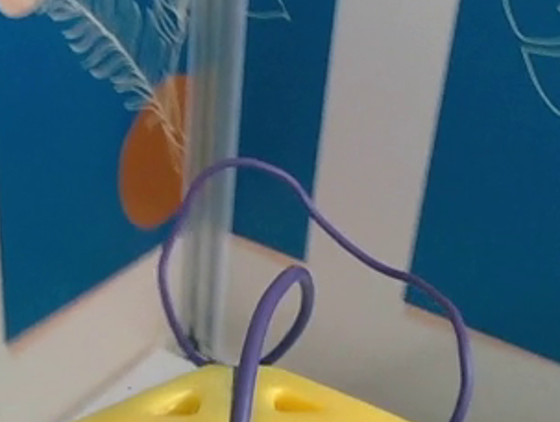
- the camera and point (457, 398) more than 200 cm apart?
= no
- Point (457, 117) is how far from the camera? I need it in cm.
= 64.6
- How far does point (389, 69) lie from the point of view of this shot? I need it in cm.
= 66.1
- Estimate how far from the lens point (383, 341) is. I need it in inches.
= 30.5
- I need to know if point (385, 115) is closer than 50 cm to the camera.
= no
